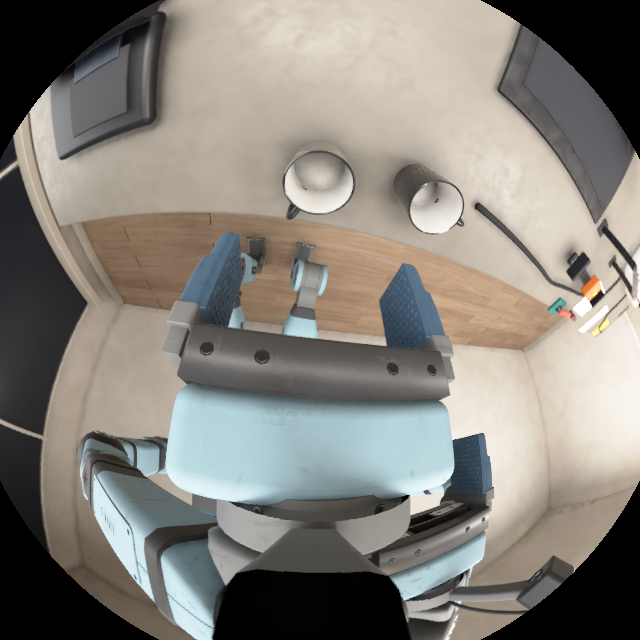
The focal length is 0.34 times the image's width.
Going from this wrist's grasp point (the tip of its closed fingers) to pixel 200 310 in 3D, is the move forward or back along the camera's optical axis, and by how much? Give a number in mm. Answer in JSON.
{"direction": "back", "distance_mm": 52}

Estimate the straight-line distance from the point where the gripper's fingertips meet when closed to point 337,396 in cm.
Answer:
8.6

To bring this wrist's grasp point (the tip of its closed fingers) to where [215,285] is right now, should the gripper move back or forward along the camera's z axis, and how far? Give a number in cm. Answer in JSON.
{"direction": "back", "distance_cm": 4.5}

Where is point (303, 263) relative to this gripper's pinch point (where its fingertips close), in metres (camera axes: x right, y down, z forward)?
(-0.063, -0.188, 0.686)

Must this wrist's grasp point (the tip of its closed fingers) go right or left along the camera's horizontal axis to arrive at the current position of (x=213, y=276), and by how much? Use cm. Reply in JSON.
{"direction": "left", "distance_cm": 4.6}

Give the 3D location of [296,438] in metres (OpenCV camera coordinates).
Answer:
(-0.006, 0.031, 0.051)

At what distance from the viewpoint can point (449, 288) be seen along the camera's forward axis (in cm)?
153.5

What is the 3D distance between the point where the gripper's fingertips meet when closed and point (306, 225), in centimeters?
113.9

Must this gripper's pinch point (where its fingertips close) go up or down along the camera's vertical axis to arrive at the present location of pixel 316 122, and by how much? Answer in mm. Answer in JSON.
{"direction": "up", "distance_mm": 249}

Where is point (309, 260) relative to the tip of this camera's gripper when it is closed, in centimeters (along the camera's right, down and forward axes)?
(-6.6, -34.7, 120.5)

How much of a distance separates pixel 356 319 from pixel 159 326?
1.885 meters

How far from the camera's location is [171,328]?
6.7 cm

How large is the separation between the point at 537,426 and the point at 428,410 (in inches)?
163.55

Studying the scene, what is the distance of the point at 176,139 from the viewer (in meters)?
0.204

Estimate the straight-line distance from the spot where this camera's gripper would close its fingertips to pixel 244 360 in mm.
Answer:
82

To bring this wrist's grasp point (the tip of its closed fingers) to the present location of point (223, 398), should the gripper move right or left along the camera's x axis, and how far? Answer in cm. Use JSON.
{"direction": "left", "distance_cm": 2.6}

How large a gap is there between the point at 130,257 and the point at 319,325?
1.797 m

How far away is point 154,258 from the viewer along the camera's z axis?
125.8 centimetres

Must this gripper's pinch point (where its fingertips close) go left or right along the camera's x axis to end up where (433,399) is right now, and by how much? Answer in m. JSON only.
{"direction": "right", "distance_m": 0.043}

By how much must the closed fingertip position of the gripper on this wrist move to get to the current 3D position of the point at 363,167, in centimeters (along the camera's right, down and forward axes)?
(6.9, -20.8, 14.7)
